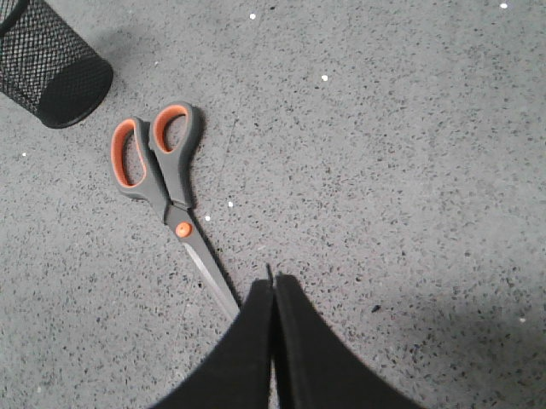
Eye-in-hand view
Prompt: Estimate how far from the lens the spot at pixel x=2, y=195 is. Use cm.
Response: The spot at pixel x=2, y=195 sits about 36.3 cm away.

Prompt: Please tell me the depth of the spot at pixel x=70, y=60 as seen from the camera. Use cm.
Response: About 35.9 cm.

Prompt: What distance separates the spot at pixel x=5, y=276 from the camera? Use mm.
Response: 318 mm.

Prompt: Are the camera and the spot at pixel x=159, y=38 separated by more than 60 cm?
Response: no

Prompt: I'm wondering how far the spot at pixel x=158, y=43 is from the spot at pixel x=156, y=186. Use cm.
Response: Just about 16.5 cm.

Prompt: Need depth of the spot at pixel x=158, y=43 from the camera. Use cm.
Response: Roughly 38.6 cm.

